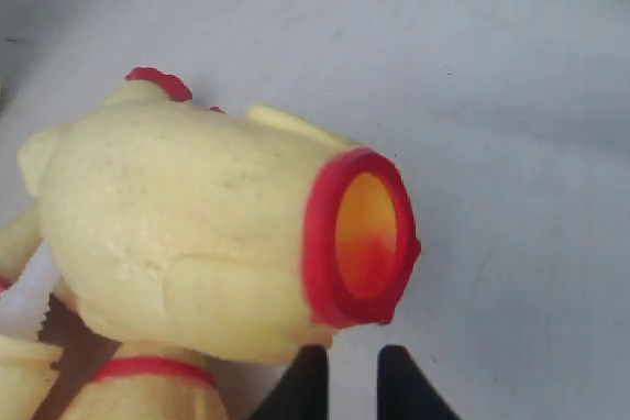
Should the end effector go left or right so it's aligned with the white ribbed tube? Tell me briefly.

The answer is left.

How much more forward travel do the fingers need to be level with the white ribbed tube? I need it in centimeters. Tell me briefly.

8.1 cm or so.

